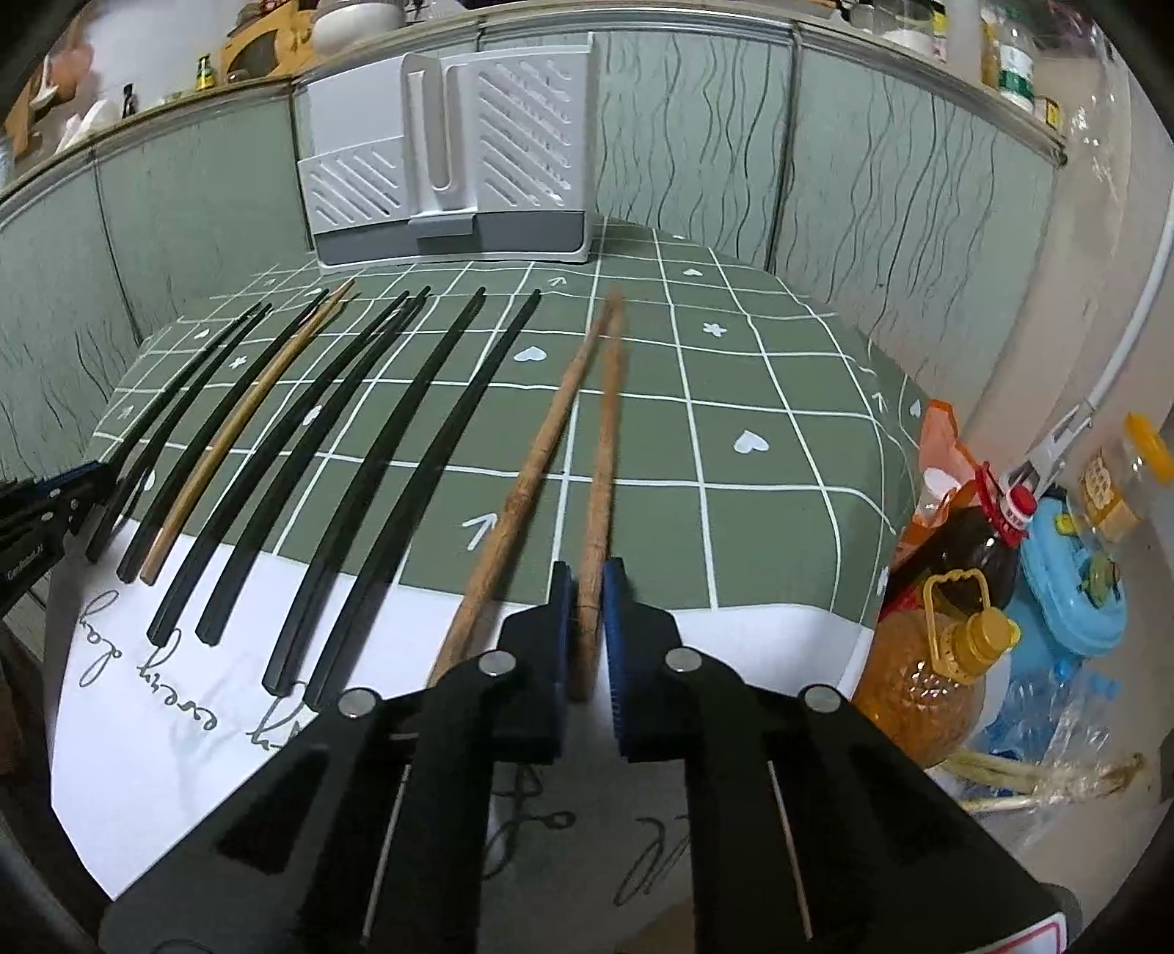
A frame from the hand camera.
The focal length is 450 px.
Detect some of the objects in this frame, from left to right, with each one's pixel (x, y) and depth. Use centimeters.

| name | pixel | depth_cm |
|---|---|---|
| black chopstick | [287, 656] | 10.4 |
| black chopstick | [350, 630] | 11.3 |
| orange plastic bag | [940, 447] | 49.6 |

